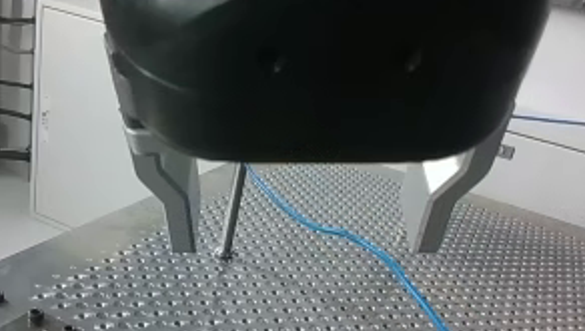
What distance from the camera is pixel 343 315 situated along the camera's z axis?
0.53 metres

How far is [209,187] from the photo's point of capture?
750 millimetres

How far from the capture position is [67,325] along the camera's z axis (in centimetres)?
41.6

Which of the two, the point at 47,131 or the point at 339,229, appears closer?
the point at 339,229

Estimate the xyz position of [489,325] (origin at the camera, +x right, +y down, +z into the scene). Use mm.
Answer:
(183, 149, 569)

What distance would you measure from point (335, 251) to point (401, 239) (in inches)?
4.26

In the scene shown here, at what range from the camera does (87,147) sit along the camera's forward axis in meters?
1.84

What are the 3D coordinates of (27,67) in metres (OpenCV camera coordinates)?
(-0.933, -0.345, 2.129)

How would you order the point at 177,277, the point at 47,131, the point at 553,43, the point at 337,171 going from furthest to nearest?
the point at 47,131 → the point at 553,43 → the point at 337,171 → the point at 177,277

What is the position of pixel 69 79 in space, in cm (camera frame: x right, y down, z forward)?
(-66.5, -25.6, 180.6)

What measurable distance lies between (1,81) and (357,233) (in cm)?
186.2

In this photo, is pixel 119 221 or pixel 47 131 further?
pixel 47 131

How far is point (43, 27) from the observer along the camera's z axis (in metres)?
1.80

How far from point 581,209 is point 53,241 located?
1139 mm

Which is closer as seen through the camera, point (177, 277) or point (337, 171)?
point (177, 277)

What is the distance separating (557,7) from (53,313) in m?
1.40

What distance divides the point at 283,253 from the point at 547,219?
0.49 m

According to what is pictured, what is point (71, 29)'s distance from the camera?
1761 mm

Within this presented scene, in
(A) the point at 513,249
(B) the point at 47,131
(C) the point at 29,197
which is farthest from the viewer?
(C) the point at 29,197

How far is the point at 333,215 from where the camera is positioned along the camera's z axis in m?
0.75

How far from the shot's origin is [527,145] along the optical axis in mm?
1338

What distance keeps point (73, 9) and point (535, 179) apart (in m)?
1.31

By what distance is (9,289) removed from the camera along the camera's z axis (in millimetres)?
456
